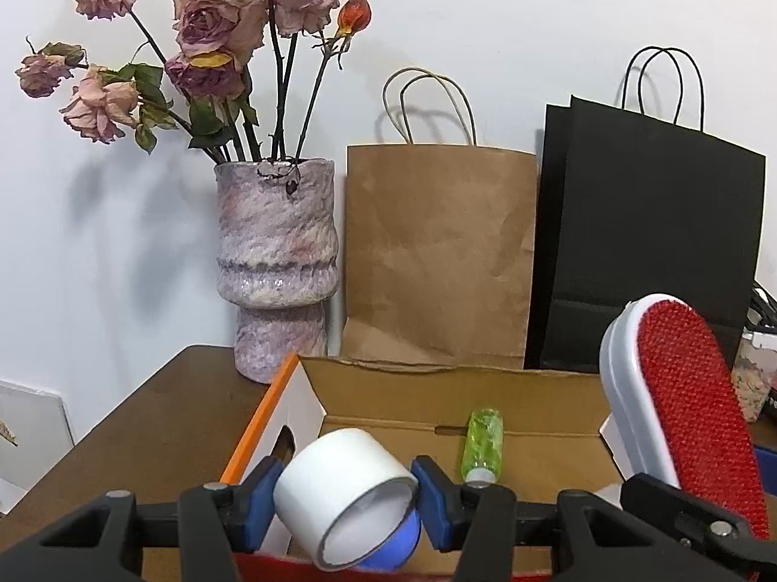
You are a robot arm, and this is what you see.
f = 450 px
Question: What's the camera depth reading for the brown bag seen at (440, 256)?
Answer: 44.2 cm.

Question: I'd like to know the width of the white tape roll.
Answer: 4.0 cm.

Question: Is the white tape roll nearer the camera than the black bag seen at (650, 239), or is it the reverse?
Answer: The white tape roll.

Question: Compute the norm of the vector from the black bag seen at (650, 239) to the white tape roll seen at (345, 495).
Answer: 40.4 cm.

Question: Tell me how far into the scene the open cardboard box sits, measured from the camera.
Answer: 40.2 cm.

